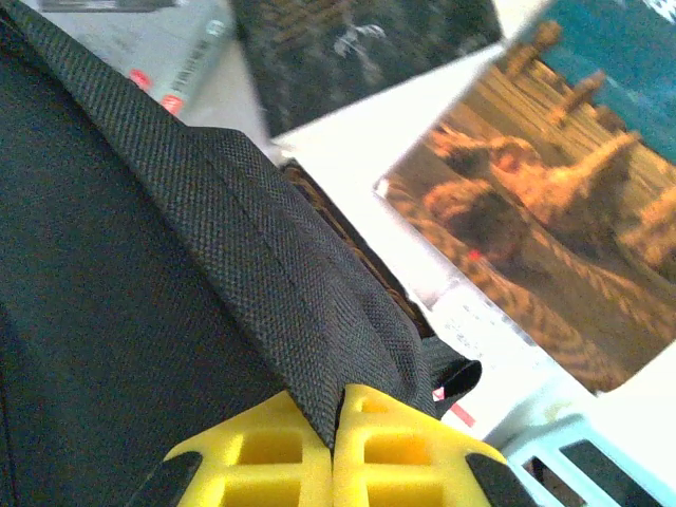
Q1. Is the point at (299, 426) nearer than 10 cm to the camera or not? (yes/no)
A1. yes

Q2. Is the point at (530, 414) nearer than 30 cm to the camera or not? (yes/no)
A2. yes

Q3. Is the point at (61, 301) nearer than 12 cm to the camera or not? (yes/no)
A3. no

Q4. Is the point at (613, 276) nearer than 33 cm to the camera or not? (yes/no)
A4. yes

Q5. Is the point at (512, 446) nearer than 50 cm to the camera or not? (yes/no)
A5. yes

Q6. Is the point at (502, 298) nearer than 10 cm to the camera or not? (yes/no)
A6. no

